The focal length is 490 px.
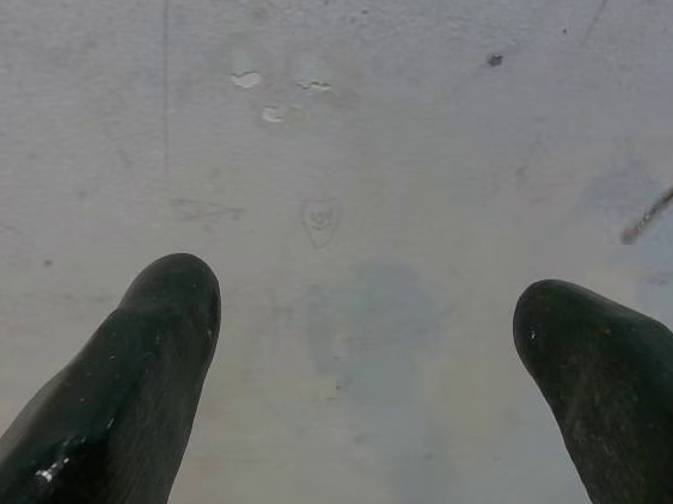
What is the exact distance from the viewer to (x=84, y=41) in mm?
274

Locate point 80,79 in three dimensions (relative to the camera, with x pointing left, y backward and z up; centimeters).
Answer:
(15.0, -28.5, 10.1)

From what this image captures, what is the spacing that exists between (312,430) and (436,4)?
0.396 meters

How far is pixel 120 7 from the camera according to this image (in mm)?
268

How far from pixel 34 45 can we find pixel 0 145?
6.8 cm

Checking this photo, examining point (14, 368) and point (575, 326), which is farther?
point (14, 368)

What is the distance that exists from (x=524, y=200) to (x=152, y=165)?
0.888 feet

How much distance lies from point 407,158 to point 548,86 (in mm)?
104

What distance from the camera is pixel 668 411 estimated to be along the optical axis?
0.204 feet

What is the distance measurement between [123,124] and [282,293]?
0.170 m

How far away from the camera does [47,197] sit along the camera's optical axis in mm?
322

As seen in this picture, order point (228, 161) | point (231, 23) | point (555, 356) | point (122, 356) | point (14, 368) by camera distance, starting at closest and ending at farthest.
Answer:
1. point (122, 356)
2. point (555, 356)
3. point (231, 23)
4. point (228, 161)
5. point (14, 368)

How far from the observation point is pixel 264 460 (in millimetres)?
506

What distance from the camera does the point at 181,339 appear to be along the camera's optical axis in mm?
79

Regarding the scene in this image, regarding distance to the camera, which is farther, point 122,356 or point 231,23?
point 231,23

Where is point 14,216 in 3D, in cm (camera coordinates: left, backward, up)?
(21.7, -32.7, 2.4)

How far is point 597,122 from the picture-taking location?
1.120ft

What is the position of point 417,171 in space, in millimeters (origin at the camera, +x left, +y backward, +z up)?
(-58, -346, 57)

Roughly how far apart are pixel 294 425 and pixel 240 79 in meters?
0.337

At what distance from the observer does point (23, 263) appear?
0.347m

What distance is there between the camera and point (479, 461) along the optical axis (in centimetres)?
55.8

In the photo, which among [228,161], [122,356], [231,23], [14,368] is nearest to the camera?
[122,356]

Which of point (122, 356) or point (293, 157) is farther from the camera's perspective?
point (293, 157)
